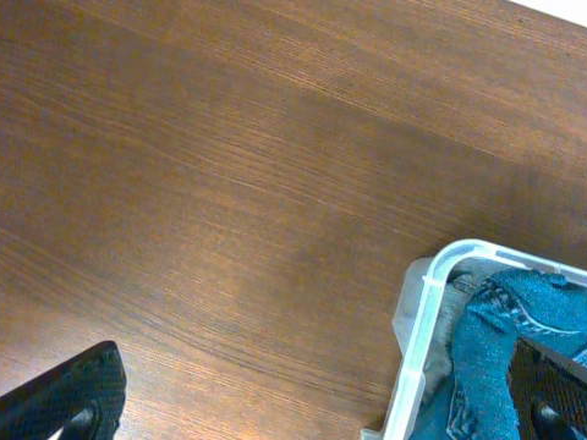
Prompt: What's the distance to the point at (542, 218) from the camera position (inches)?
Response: 14 inches

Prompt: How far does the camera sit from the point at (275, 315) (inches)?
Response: 15 inches

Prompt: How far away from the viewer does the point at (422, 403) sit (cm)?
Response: 29 centimeters

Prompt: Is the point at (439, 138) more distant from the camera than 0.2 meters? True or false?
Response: true

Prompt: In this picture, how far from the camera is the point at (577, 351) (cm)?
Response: 26 centimeters

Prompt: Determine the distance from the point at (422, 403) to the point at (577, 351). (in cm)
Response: 11 centimeters

